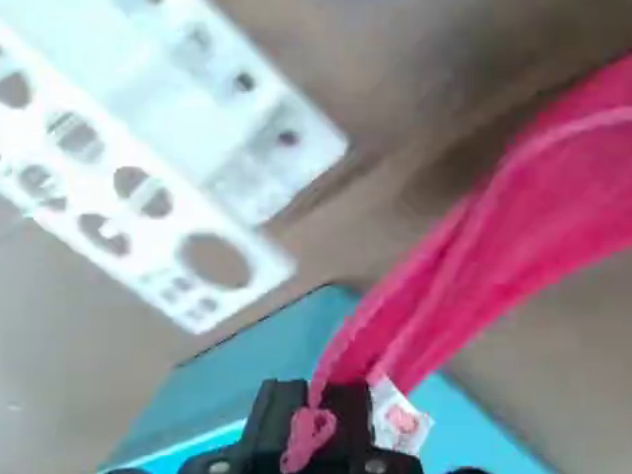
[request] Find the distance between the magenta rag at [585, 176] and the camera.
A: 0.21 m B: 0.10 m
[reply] A: 0.21 m
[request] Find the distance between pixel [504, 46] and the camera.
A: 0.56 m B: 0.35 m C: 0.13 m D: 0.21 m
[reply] D: 0.21 m
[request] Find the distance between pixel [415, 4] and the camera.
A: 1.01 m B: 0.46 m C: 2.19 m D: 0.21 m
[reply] D: 0.21 m
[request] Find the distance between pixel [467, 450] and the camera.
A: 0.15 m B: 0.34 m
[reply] B: 0.34 m
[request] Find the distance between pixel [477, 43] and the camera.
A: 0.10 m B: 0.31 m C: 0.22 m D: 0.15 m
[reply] C: 0.22 m
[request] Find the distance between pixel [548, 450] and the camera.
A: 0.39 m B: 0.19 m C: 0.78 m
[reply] A: 0.39 m
